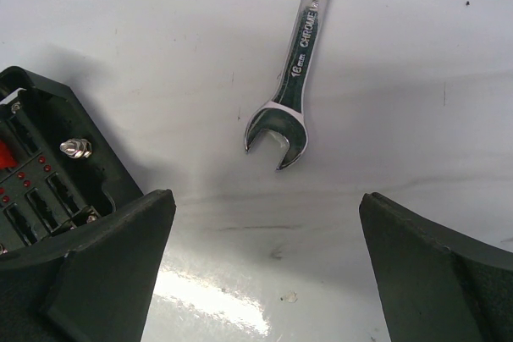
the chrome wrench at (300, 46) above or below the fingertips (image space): above
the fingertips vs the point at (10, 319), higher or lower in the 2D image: higher
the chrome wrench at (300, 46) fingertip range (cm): 8.3
